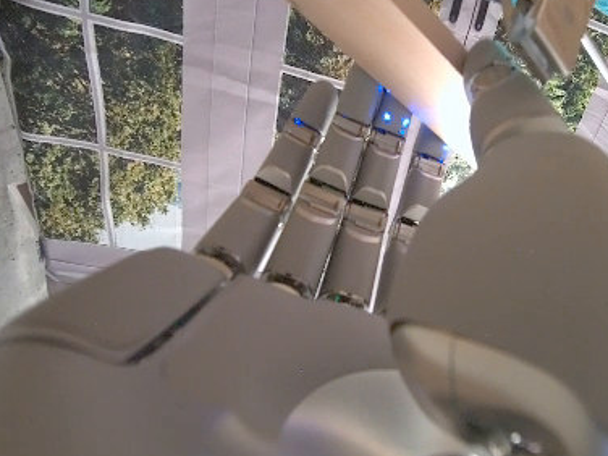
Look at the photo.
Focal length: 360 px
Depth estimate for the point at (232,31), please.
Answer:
Its depth is about 0.600 meters.
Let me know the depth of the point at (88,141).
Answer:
It's 0.714 meters away.
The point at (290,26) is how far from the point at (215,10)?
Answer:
0.111 meters or so.
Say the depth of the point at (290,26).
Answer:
0.584 meters or so.
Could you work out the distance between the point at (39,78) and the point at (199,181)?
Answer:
0.260 meters
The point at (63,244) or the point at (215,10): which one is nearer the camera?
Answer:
It looks like the point at (215,10) is nearer.
